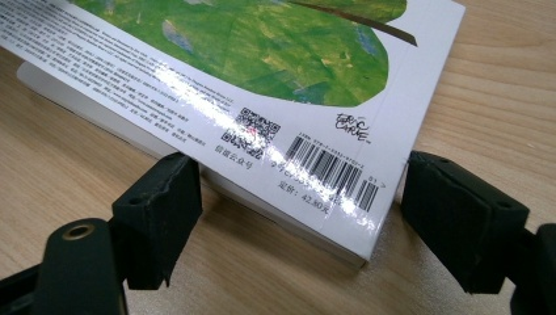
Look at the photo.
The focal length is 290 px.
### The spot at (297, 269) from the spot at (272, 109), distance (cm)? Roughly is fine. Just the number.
5

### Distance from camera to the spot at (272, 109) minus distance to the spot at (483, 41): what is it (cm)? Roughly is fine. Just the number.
-5

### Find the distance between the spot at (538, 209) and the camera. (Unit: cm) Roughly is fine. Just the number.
10

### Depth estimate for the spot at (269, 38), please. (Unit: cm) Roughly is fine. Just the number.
10

